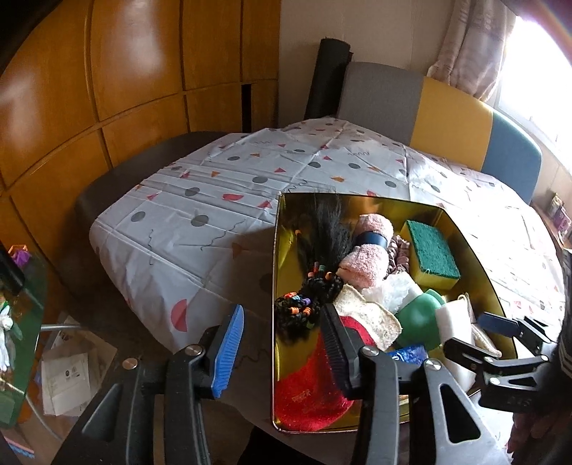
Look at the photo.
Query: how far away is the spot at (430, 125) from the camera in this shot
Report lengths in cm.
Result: 68.6 cm, roughly.
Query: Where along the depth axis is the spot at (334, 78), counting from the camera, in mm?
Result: Its depth is about 839 mm.
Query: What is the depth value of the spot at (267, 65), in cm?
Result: About 98.2 cm from the camera.
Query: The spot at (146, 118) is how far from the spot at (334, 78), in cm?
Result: Close to 89.3 cm.
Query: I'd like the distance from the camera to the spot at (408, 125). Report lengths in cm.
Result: It's about 74.3 cm away.
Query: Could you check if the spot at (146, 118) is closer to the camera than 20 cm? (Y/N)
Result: N
